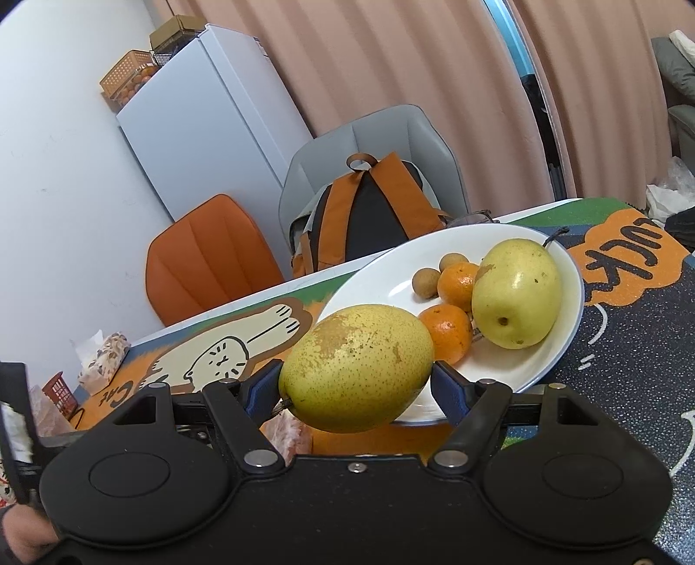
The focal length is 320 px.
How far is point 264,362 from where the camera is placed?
0.332 metres

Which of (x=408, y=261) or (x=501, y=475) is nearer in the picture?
(x=501, y=475)

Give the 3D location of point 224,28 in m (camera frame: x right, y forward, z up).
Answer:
(-0.468, 0.800, 0.912)

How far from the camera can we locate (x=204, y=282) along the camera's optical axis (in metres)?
1.039

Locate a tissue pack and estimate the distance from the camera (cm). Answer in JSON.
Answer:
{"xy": [104, 360], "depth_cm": 50.6}

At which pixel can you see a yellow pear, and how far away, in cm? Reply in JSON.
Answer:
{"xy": [356, 373], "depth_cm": 11.5}

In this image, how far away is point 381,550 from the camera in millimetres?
36

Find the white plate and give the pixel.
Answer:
(521, 369)

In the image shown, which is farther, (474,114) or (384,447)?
(474,114)

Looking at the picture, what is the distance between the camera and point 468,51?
101.9 cm

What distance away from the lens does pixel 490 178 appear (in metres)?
1.302

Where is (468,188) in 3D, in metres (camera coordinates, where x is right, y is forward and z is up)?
(0.496, 1.353, 0.442)

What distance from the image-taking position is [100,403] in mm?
449

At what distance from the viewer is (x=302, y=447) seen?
200 mm

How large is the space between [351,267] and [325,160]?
469 mm

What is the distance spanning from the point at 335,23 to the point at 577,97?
108.2cm

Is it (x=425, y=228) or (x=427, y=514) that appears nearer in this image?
(x=427, y=514)

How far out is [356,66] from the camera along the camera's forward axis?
44.62 inches

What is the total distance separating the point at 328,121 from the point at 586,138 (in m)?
1.176

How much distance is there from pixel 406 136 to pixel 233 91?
0.608m
